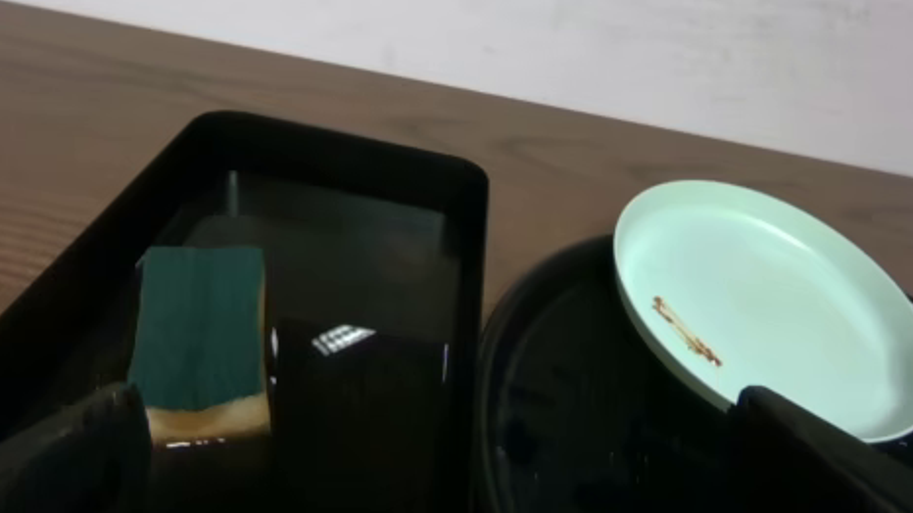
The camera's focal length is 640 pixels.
Edge to edge, the sponge @ [194, 371] spans forty-eight millimetres.
From where the picture was taken, the sponge @ [194, 371] is about two hundred forty-eight millimetres away.
The plate @ [767, 304] appears at a camera distance of three hundred seventy-seven millimetres.
